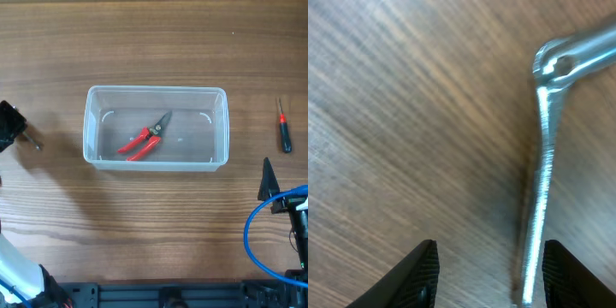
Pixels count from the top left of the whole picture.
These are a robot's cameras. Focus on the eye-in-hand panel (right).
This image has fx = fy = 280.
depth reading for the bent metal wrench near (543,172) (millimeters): 117
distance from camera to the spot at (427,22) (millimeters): 99
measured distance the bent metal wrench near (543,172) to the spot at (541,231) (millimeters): 30
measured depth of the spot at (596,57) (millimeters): 100
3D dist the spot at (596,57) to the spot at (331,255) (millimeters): 139
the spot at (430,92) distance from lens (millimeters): 107
